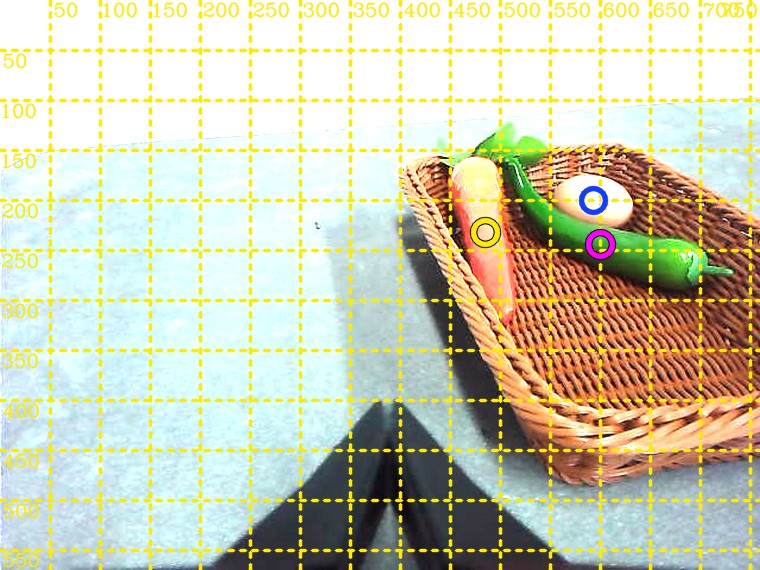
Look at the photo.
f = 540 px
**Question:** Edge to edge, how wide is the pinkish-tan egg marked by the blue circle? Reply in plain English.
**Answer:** The width across the pinkish-tan egg marked by the blue circle works out to 6 cm.

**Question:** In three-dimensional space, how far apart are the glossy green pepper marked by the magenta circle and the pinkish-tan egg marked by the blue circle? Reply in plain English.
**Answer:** Measured in 3D, the distance from the glossy green pepper marked by the magenta circle to the pinkish-tan egg marked by the blue circle is 5 cm.

